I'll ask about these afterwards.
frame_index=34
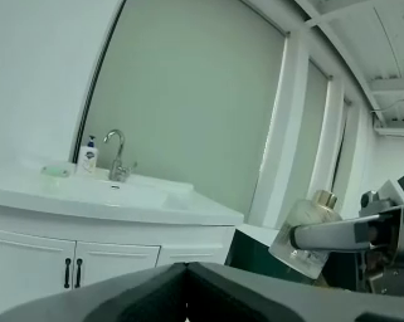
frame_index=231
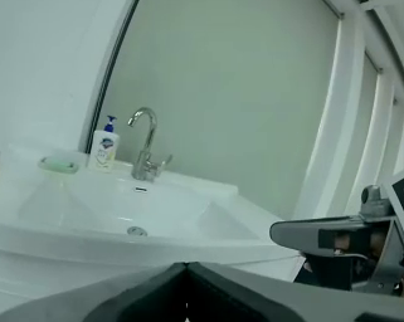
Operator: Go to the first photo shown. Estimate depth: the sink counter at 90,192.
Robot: approx. 0.82 m
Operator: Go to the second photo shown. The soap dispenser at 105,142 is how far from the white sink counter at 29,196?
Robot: approx. 0.31 m
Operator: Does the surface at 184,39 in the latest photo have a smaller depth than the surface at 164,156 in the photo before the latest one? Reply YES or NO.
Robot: YES
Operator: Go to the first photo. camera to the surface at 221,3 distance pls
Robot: approx. 1.44 m
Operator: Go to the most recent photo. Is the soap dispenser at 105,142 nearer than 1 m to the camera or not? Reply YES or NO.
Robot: YES
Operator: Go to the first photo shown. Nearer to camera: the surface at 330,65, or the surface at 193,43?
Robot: the surface at 193,43
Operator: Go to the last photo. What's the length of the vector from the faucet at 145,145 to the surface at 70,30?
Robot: approx. 0.54 m
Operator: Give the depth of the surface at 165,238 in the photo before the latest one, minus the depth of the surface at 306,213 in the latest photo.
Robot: -0.79 m
